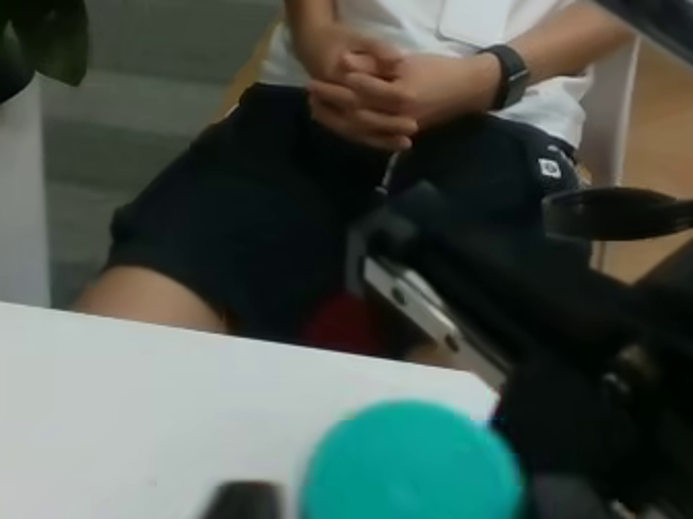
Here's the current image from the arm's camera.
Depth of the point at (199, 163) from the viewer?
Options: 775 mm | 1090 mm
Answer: 1090 mm
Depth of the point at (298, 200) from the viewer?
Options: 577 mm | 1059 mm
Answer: 1059 mm
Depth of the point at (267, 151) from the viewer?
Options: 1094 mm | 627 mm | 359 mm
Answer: 1094 mm
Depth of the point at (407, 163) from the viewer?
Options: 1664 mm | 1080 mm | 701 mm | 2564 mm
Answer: 1080 mm
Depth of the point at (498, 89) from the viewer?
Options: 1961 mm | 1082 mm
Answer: 1082 mm
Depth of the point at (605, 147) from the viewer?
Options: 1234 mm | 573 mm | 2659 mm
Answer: 1234 mm
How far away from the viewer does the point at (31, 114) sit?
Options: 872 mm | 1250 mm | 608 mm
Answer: 1250 mm
